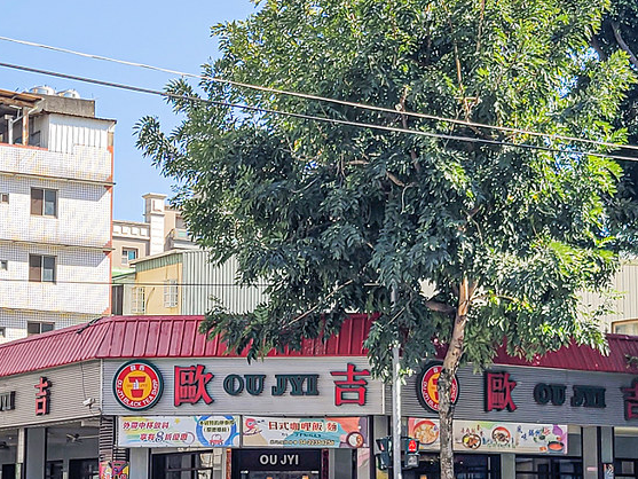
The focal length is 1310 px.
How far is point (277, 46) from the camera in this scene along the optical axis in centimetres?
2628

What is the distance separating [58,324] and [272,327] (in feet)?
115

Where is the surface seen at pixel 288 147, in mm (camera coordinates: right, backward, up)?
(-623, -26425, 1851)

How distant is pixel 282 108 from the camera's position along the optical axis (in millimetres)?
25746

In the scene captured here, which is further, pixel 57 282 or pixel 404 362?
pixel 57 282

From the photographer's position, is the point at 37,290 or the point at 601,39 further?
the point at 37,290

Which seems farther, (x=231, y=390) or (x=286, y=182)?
(x=231, y=390)

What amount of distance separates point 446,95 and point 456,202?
79.4 inches

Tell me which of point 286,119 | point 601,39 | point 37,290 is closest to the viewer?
point 286,119

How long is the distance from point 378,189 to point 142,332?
853 centimetres

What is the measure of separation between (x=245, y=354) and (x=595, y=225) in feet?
29.9

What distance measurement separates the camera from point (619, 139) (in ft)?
86.3

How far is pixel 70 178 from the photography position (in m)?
61.0

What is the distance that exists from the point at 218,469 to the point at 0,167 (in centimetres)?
3141

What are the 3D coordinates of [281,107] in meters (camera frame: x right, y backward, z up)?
(-0.74, -25.78, 2.59)

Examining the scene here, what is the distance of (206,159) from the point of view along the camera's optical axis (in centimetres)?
2682

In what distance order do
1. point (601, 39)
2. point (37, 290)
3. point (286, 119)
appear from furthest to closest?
point (37, 290) > point (601, 39) > point (286, 119)

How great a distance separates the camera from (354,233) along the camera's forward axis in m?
25.3

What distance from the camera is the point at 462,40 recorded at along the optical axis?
82.3ft

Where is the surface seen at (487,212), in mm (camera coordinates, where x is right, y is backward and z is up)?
(3280, -25648, 522)

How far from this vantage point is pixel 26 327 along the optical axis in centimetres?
5985

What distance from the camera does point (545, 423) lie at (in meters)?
32.9

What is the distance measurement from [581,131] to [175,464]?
13.7 m
